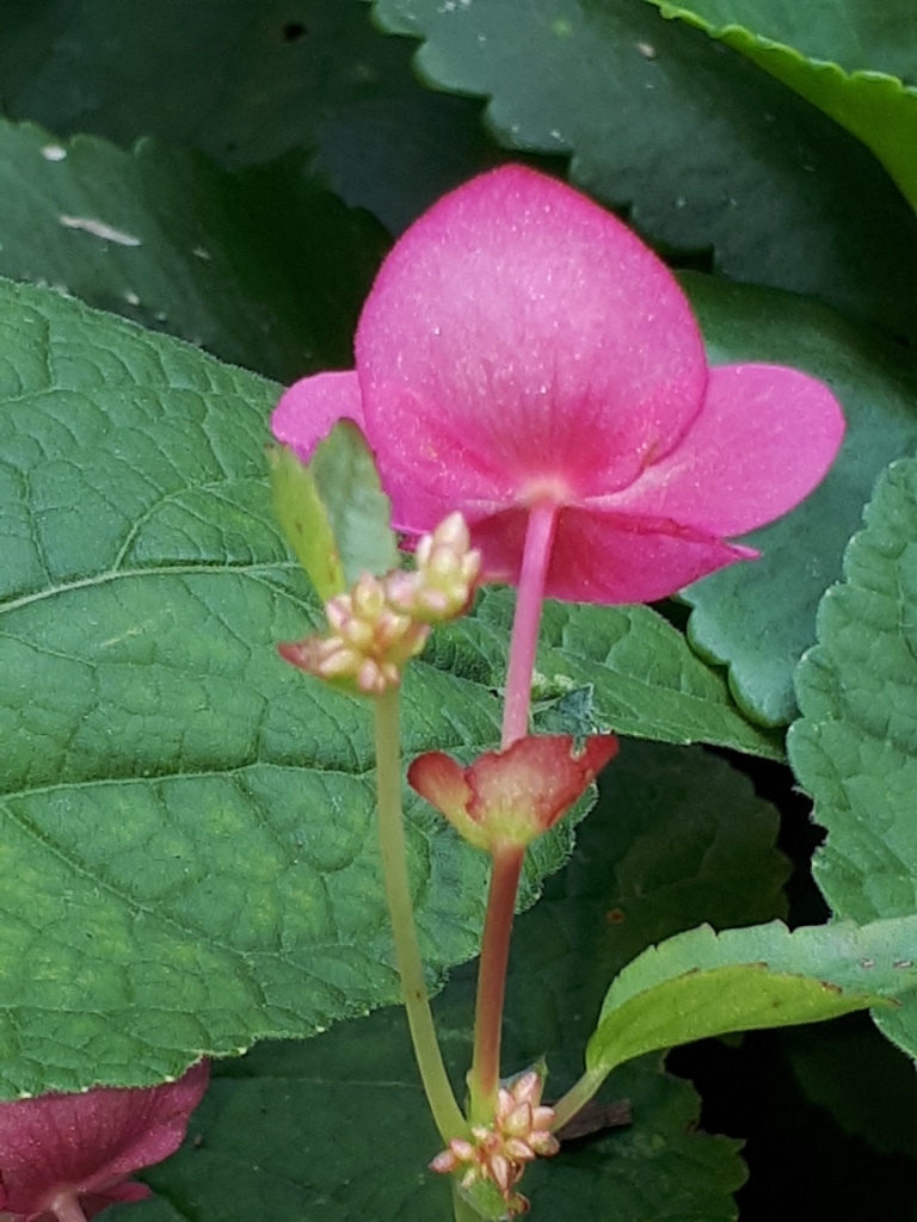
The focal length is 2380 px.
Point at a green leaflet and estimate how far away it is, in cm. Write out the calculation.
Pixel: (334, 511)
Edges: (317, 445), (352, 586)
Size in the image = √((352 - 317)² + (586 - 445)²) = 145 px
Real size ≈ 1.0 cm
Distance from the camera = focal length · real size / size in the image = 2380 · 1.0 / 145 = 16.4 cm
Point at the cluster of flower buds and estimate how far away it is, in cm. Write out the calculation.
Pixel: (392, 613)
Edges: (318, 674), (469, 548)
Size in the image = √((469 - 318)² + (674 - 548)²) = 197 px
Real size ≈ 1.4 cm
Distance from the camera = focal length · real size / size in the image = 2380 · 1.4 / 197 = 16.9 cm
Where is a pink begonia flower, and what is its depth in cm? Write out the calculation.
Pixel: (561, 396)
Edges: (365, 303), (797, 504)
Size in the image = √((797 - 365)² + (504 - 303)²) = 476 px
Real size ≈ 3.9 cm
Distance from the camera = focal length · real size / size in the image = 2380 · 3.9 / 476 = 19.5 cm
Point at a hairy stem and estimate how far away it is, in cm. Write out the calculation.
Pixel: (508, 858)
Edges: (478, 1122), (547, 506)
Size in the image = √((547 - 478)² + (1122 - 506)²) = 620 px
Real size ≈ 4.9 cm
Distance from the camera = focal length · real size / size in the image = 2380 · 4.9 / 620 = 18.8 cm
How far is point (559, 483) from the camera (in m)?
0.201
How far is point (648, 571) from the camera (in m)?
0.207
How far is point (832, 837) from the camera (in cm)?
27.4
